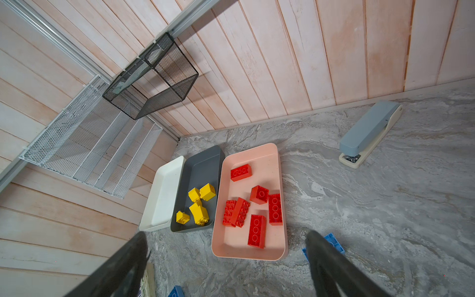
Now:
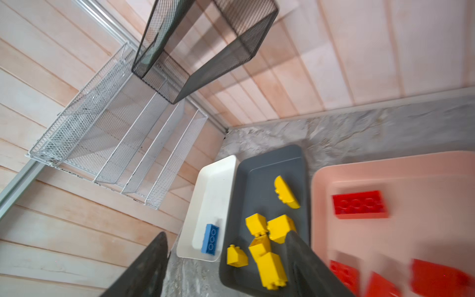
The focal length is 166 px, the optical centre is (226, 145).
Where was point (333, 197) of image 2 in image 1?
[231, 170]
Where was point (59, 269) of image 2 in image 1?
[29, 258]
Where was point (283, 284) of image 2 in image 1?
[206, 220]
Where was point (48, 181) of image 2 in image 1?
[22, 183]
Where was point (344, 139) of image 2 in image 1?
[242, 141]
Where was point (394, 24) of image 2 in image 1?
[253, 85]
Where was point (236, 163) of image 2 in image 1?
[184, 161]
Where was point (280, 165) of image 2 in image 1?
[211, 159]
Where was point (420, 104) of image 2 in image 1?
[271, 123]
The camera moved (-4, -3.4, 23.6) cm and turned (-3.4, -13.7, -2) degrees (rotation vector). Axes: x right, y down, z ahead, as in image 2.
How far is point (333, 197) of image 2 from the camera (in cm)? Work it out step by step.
Same point in image 1: (231, 170)
Lens distortion: small
Corrected for the turn = (231, 170) rotated by (3.4, 13.7, 2) degrees = (271, 162)
Shift in x = 271 - 333 = -62 px
Pixels from centre = 271 - 226 = 45 px
Depth = (focal length · move right - pixels from centre · move ahead) / shift = (166 · (-4) - 45 · 23.6) / (-62) = (-664 - 1062) / (-62) = -1726 / (-62) = 27.8 cm
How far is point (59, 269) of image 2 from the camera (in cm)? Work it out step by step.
Same point in image 1: (29, 258)
Lens distortion: small, but non-square pixels can throw off triangulation
Estimated depth ≈ 45.9 cm
